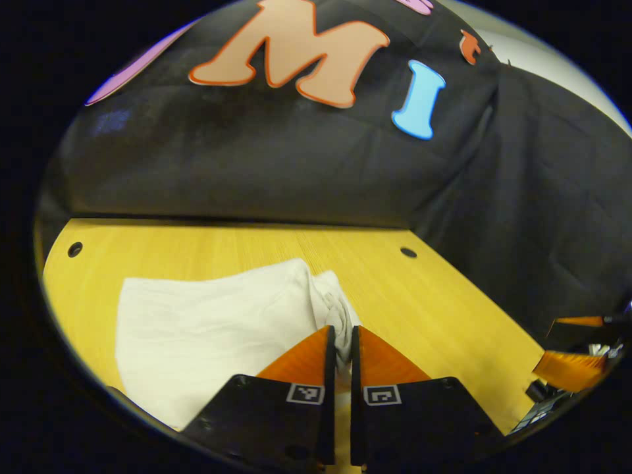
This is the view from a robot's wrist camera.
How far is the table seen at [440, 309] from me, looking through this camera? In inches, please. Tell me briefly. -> 12.9 inches.
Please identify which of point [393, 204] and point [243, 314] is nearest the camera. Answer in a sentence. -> That would be point [243, 314].
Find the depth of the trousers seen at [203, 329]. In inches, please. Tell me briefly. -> Estimated at 7.4 inches.
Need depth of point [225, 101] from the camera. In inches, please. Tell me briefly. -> Approximately 9.9 inches.
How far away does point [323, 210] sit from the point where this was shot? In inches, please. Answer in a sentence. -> The depth is 18.3 inches.
